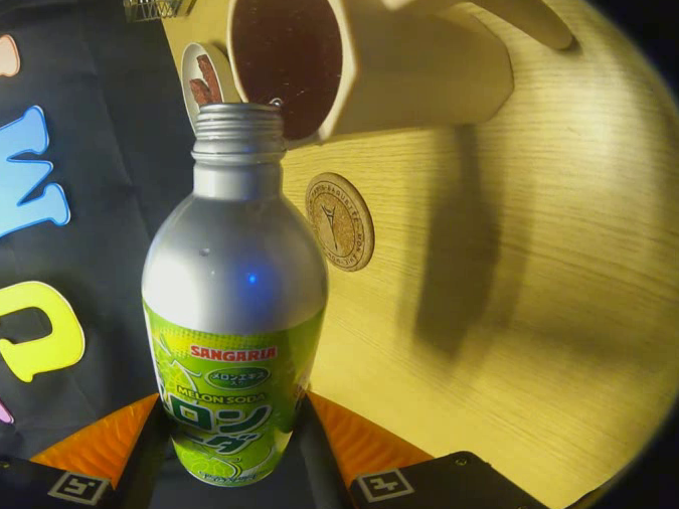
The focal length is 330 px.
what is distance of the silver bottle at pixel (234, 276) to the camera
(in cm)
If something is missing from the image, reply 'absent'.
8.0cm.

Where in the image can you see a cream cup? If something is missing from the image, reply 'absent'.
(375, 54)

